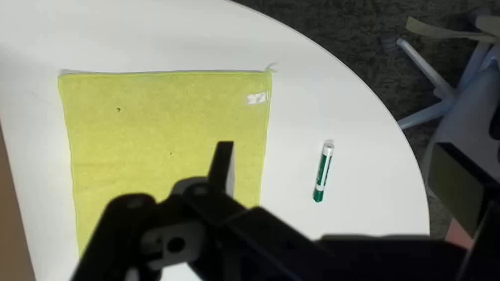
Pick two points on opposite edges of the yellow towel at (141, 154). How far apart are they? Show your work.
Actual span ≈ 31.9 cm
Edges: (71, 163), (265, 139)
Span in the image = √((265 - 71)² + (163 - 139)²) = 195 px
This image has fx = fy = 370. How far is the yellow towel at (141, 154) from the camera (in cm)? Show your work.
Depth = focal length × actual span / span in the image = 370 × 31.9 / 195 = 60.5 cm
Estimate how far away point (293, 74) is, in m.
0.603
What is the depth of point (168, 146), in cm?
61.2
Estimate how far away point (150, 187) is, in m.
0.637
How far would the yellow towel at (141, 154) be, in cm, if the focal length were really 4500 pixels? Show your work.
Depth = focal length × actual span / span in the image = 4500 × 31.9 / 195 = 736.2 cm
